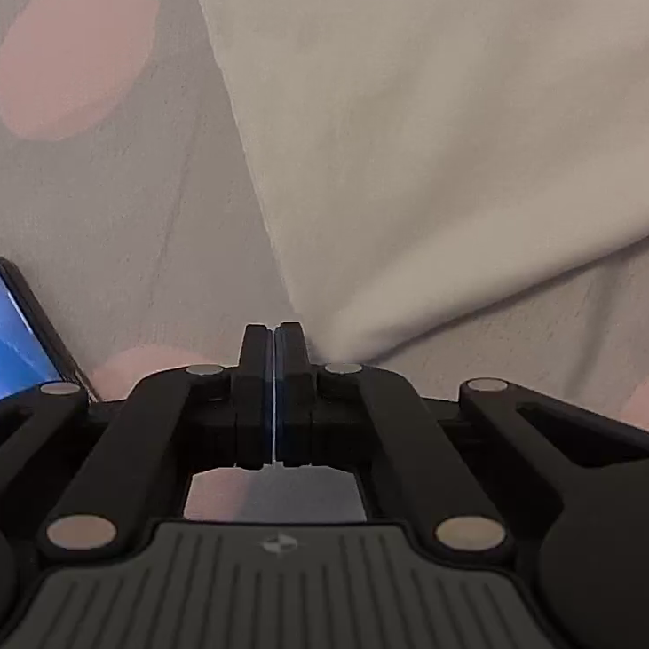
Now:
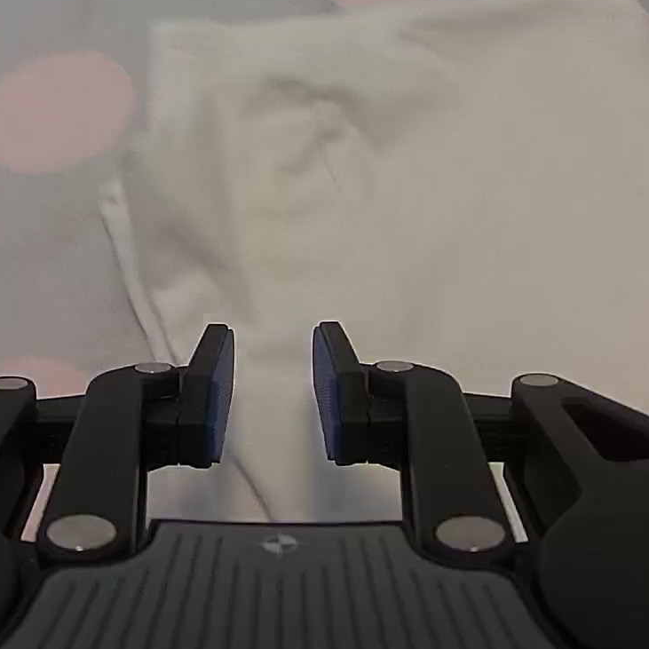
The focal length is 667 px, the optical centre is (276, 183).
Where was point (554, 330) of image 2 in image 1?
out of view
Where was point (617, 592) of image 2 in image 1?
on the gripper
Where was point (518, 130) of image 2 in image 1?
out of view
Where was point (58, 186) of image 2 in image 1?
out of view
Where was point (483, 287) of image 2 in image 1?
out of view
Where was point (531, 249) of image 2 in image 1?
out of view
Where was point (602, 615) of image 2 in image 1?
on the gripper
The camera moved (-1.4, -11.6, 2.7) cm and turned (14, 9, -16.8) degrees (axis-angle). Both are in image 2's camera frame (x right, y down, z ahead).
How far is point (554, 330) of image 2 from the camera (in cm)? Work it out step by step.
Same point in image 1: out of view, so can't triangulate
Estimated depth ≈ 24.3 cm
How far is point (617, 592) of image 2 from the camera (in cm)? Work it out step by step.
Same point in image 1: it moves with the camera, so can't triangulate
Estimated depth ≈ 4.8 cm
